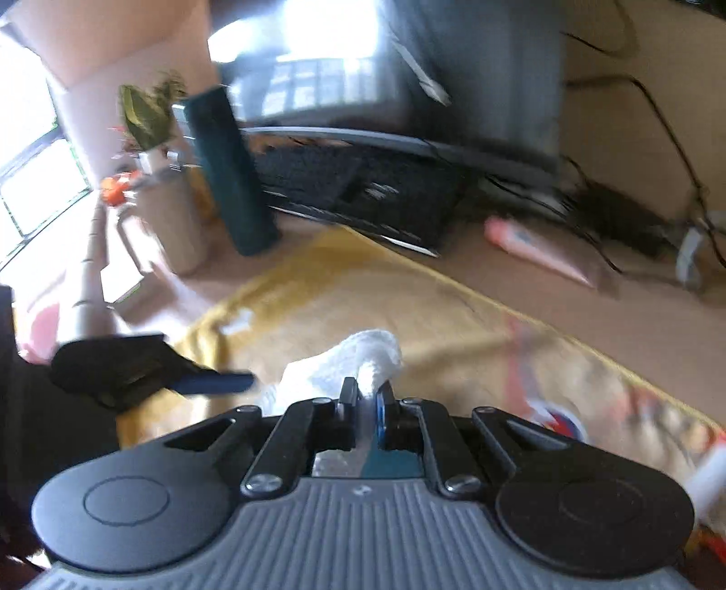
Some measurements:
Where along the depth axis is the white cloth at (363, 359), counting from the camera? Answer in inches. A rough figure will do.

Somewhere near 5 in.

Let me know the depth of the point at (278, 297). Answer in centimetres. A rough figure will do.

I'd estimate 34 cm.

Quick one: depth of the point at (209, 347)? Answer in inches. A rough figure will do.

It's roughly 12 in from the lens.

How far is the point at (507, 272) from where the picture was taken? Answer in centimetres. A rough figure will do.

Approximately 30 cm.

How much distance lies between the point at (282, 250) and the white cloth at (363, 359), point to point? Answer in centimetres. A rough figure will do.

30 cm or so.

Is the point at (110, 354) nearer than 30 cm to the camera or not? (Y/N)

Y.

